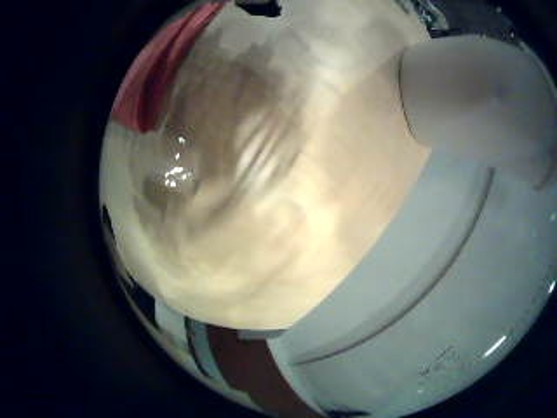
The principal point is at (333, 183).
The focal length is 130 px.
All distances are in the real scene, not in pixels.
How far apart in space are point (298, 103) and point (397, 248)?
684 millimetres

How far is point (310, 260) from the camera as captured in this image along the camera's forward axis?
0.515ft

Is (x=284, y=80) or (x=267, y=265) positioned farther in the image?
(x=267, y=265)

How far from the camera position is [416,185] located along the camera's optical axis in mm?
609

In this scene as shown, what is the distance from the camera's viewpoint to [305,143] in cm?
10.3

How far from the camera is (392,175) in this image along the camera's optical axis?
0.175 metres

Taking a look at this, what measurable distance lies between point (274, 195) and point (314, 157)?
4.8cm

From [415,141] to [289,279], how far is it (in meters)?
0.276

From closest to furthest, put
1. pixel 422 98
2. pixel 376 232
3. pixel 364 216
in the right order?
pixel 422 98, pixel 364 216, pixel 376 232

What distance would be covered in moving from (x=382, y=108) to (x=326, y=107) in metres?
0.068

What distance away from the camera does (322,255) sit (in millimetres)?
164

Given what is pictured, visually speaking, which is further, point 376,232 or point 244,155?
point 376,232

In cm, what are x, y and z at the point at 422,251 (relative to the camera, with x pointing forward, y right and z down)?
(47.5, 39.5, 30.4)

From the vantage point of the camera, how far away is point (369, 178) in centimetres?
15.4

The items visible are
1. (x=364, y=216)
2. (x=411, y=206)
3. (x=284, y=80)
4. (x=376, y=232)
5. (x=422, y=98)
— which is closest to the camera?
(x=284, y=80)

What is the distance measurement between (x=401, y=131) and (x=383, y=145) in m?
0.039

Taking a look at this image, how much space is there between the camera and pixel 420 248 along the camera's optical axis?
487mm

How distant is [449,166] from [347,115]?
703 millimetres

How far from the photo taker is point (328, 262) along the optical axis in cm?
17.6

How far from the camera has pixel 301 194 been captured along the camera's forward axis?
118mm

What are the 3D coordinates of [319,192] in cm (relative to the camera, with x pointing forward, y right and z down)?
(12.7, -1.5, 0.8)

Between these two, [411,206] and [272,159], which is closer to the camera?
[272,159]

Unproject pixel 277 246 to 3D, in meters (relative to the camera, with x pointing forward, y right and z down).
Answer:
(0.125, -0.060, 0.067)
